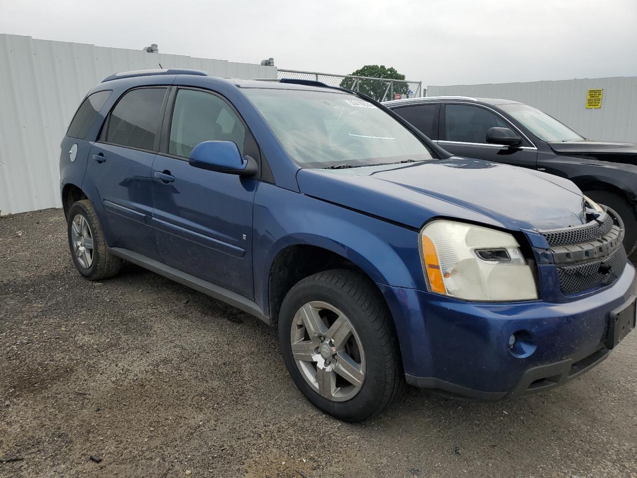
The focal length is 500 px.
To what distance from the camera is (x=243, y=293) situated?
2.96 m

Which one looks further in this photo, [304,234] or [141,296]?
[141,296]

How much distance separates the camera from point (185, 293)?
14.0ft

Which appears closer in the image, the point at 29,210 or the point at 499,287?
the point at 499,287

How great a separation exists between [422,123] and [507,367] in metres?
4.72

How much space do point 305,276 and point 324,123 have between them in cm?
101

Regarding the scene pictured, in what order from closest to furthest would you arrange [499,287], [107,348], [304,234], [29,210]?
[499,287], [304,234], [107,348], [29,210]

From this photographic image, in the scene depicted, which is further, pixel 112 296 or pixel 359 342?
pixel 112 296

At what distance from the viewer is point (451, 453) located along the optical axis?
91.1 inches

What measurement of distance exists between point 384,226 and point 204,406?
136 cm

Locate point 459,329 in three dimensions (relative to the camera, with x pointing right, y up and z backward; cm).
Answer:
(57, -37, -202)

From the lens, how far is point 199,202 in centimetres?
306

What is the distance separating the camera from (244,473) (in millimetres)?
2143

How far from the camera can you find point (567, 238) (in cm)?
220

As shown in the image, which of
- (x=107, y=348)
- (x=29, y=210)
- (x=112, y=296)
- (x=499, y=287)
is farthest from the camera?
(x=29, y=210)

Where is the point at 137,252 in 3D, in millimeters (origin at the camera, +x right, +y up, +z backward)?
(-1391, -105, -3801)

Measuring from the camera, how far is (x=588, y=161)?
5.12 meters

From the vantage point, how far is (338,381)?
254 cm

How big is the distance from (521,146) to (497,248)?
3.87 meters

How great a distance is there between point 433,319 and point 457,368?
228 mm

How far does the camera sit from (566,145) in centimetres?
536

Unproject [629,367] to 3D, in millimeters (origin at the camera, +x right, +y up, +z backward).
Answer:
(1971, -813, -3143)

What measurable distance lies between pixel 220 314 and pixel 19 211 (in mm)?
5398
